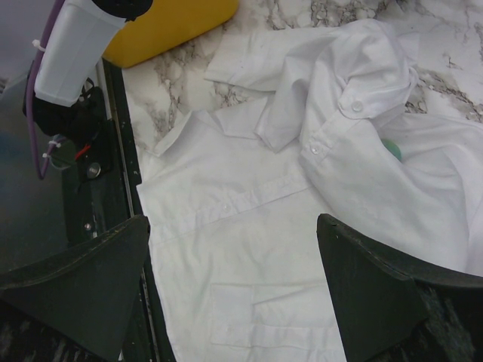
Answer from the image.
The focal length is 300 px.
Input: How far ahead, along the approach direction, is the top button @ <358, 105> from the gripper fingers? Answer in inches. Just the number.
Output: 7.2
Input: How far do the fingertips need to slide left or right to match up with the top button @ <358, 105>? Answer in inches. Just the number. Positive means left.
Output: -5.1
